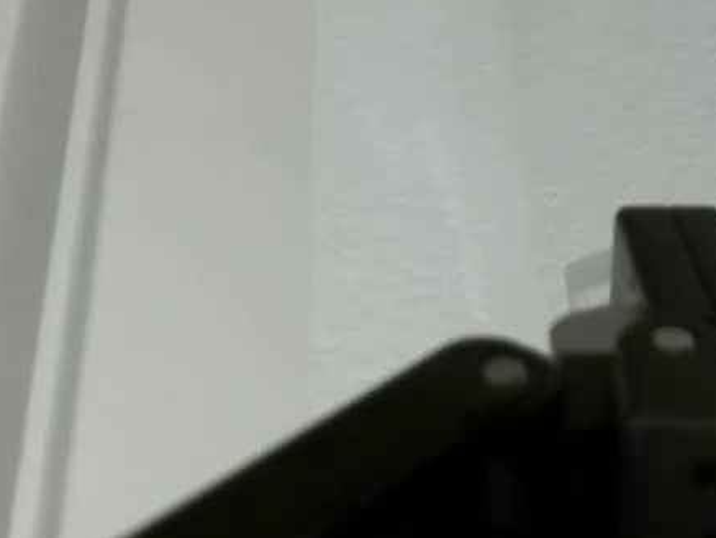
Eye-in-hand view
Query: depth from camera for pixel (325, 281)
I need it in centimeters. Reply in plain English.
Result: It's roughly 43 cm from the lens.
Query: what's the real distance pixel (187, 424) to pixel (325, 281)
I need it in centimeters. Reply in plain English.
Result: About 9 cm, straight-line.
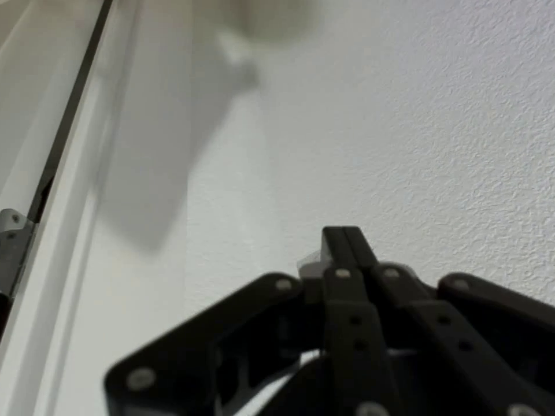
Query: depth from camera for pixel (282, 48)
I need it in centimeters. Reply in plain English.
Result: It's roughly 70 cm from the lens.
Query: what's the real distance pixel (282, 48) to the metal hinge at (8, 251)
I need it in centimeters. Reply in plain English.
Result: About 51 cm, straight-line.
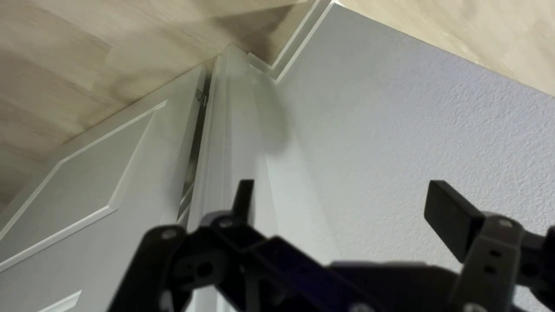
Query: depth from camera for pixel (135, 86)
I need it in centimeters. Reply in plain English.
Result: It's roughly 135 cm from the lens.
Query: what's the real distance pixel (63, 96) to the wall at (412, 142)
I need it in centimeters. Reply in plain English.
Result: About 140 cm, straight-line.
